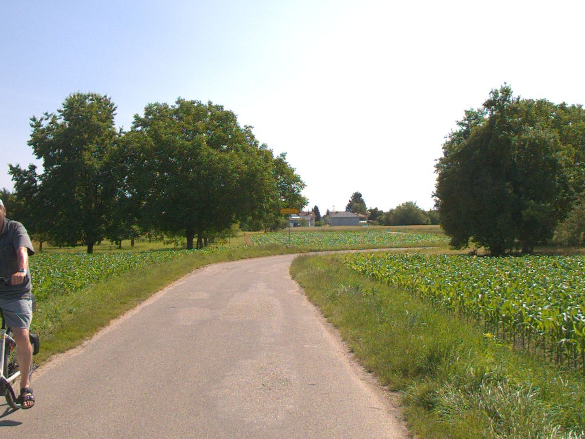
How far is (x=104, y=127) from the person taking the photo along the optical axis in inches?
2269

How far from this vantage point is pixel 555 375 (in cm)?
656

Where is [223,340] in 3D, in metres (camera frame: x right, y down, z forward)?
(-0.95, 1.58, 9.38)

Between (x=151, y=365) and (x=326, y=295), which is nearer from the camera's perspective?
(x=151, y=365)

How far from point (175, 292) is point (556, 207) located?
3577cm

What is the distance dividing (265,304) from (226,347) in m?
5.08

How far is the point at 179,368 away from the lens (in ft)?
24.8

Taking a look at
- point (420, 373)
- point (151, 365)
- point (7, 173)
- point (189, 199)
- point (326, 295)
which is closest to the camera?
point (420, 373)

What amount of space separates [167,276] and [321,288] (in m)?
7.12

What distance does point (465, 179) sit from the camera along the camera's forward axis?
1679 inches

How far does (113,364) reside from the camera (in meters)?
7.98

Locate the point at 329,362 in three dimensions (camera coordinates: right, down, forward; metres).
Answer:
(0.42, 1.57, 7.95)

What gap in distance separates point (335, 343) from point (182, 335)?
7.63 ft

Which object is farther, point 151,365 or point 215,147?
point 215,147

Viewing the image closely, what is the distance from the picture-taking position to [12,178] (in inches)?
2287

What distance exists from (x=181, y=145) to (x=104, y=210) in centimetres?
972

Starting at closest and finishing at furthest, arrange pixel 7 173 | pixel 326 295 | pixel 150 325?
pixel 150 325 < pixel 326 295 < pixel 7 173

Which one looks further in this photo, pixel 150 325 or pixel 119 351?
pixel 150 325

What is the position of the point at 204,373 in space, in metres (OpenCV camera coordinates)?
(-0.94, 1.55, 7.22)

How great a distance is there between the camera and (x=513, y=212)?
42.5 m

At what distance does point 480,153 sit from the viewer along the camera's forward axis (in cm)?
4283

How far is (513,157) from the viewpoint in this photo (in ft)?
141

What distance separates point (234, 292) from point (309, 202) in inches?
1837
